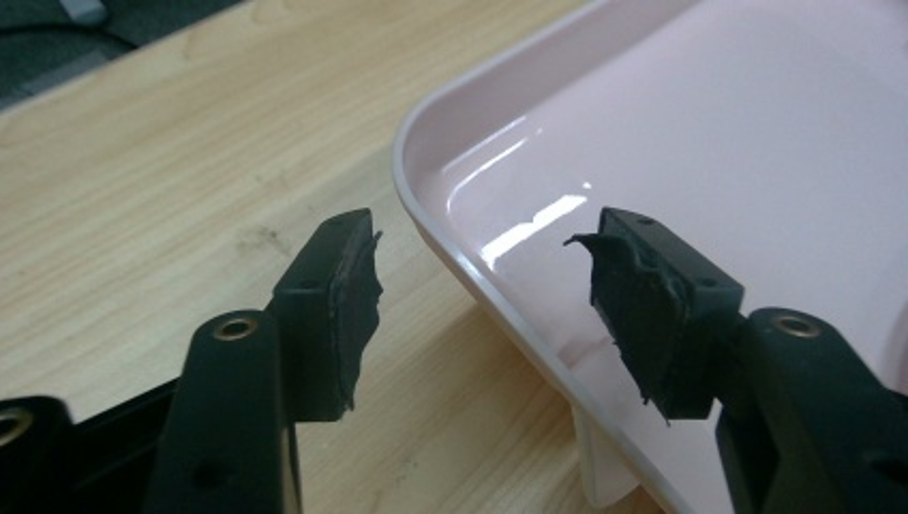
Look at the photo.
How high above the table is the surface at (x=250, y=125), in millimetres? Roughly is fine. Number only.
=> 0
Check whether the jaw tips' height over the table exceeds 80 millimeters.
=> Yep.
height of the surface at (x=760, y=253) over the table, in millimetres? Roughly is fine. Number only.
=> 38
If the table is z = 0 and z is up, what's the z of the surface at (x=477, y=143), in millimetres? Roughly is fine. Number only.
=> 49
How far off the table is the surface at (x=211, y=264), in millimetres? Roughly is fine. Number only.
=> 0
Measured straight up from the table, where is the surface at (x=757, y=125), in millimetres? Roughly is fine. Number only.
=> 44
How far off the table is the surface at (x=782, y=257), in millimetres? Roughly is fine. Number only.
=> 38
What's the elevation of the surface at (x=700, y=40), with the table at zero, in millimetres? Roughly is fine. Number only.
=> 50
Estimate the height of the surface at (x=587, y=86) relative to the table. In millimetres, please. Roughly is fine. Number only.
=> 49
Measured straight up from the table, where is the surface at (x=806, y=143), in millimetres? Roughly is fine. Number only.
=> 43
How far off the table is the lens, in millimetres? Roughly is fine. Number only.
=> 203
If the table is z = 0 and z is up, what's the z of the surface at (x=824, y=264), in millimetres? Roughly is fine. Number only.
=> 37
